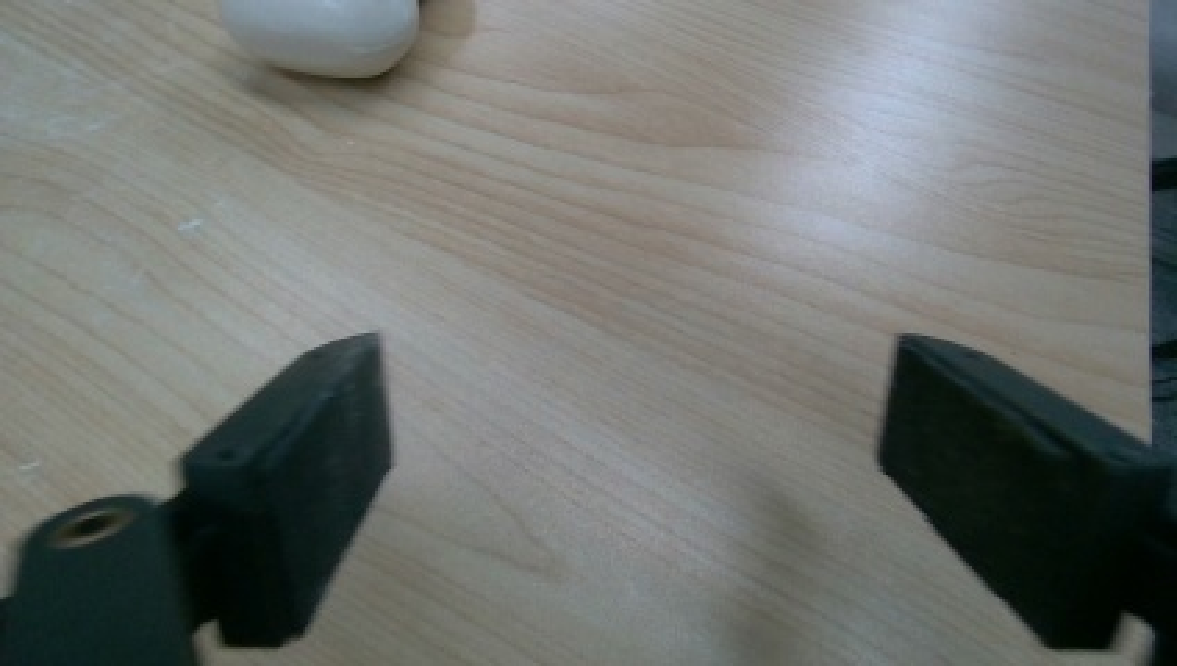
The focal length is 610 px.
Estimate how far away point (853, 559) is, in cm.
11.2
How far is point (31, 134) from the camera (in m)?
0.15
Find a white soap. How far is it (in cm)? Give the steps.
Location: (328, 37)
Endpoints: (237, 38), (412, 38)
Size in the image = 412 - 237 = 175 px
Physical size ≈ 4.4 cm
Depth = focal length × physical size / size in the image = 610 × 4.4 / 175 = 15.3 cm
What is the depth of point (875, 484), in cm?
12.1
